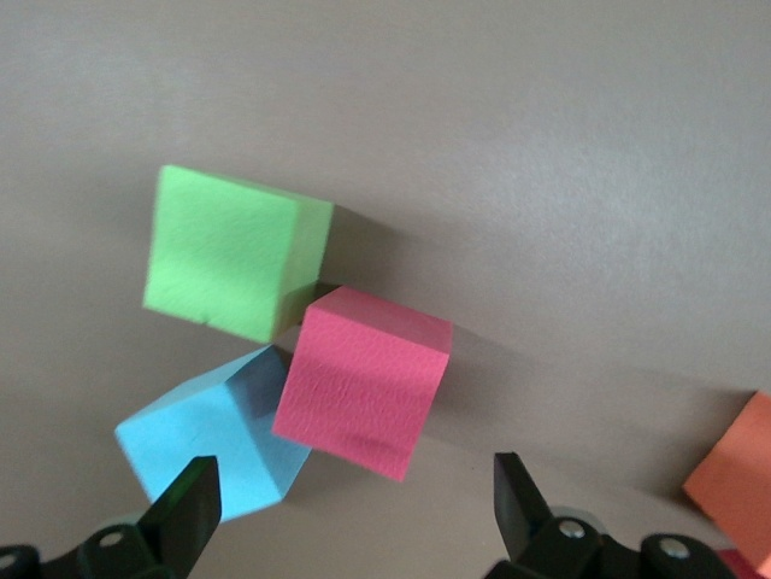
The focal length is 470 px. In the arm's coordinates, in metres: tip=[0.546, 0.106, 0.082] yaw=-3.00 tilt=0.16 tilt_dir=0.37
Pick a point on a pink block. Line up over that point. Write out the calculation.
Pink block: at (370, 358)
Spot straight below the gripper: (370, 431)
Error right in the picture ~ 0.000 m
Error up in the picture ~ 0.030 m
Picture right, in the arm's axes = (cos(yaw), sin(yaw)) = (cos(-3.00), sin(-3.00)) = (-0.990, -0.141)
Picture up, in the arm's axes = (-sin(yaw), cos(yaw)) = (0.141, -0.990)
Move = error right * picture right + error up * picture up = 0.000 * (-0.990, -0.141) + 0.030 * (0.141, -0.990) = (0.004, -0.030) m
New position = tip + move = (0.546, 0.106) + (0.004, -0.030) = (0.550, 0.076) m
Length of the move = sqrt(0.004**2 + (-0.030)**2) = 0.030 m
Already lined up (within 0.02 m)? 0.030 >= 0.02, so no
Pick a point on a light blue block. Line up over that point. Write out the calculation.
Light blue block: at (221, 413)
Spot straight below the gripper: (370, 431)
Error right in the picture ~ -0.066 m
Error up in the picture ~ 0.002 m
Picture right, in the arm's axes = (cos(yaw), sin(yaw)) = (cos(-3.00), sin(-3.00)) = (-0.990, -0.141)
Picture up, in the arm's axes = (-sin(yaw), cos(yaw)) = (0.141, -0.990)
Move = error right * picture right + error up * picture up = -0.066 * (-0.990, -0.141) + 0.002 * (0.141, -0.990) = (0.066, 0.007) m
New position = tip + move = (0.546, 0.106) + (0.066, 0.007) = (0.612, 0.113) m
Length of the move = sqrt(0.066**2 + 0.007**2) = 0.066 m
Already lined up (within 0.02 m)? 0.066 >= 0.02, so no
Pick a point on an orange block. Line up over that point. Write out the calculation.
Orange block: at (729, 485)
Spot straight below the gripper: (370, 431)
Error right in the picture ~ 0.157 m
Error up in the picture ~ -0.035 m
Picture right, in the arm's axes = (cos(yaw), sin(yaw)) = (cos(-3.00), sin(-3.00)) = (-0.990, -0.141)
Picture up, in the arm's axes = (-sin(yaw), cos(yaw)) = (0.141, -0.990)
Move = error right * picture right + error up * picture up = 0.157 * (-0.990, -0.141) + (-0.035) * (0.141, -0.990) = (-0.160, 0.013) m
New position = tip + move = (0.546, 0.106) + (-0.160, 0.013) = (0.386, 0.119) m
Length of the move = sqrt((-0.160)**2 + 0.013**2) = 0.161 m
Already lined up (within 0.02 m)? 0.161 >= 0.02, so no
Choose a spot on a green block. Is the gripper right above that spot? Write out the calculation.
Green block: at (236, 253)
Spot straight below the gripper: (370, 431)
Error right in the picture ~ -0.053 m
Error up in the picture ~ 0.071 m
Picture right, in the arm's axes = (cos(yaw), sin(yaw)) = (cos(-3.00), sin(-3.00)) = (-0.990, -0.141)
Picture up, in the arm's axes = (-sin(yaw), cos(yaw)) = (0.141, -0.990)
Move = error right * picture right + error up * picture up = -0.053 * (-0.990, -0.141) + 0.071 * (0.141, -0.990) = (0.062, -0.063) m
New position = tip + move = (0.546, 0.106) + (0.062, -0.063) = (0.608, 0.043) m
Length of the move = sqrt(0.062**2 + (-0.063)**2) = 0.088 m
Lined up (within 0.02 m)? 0.088 >= 0.02, so no
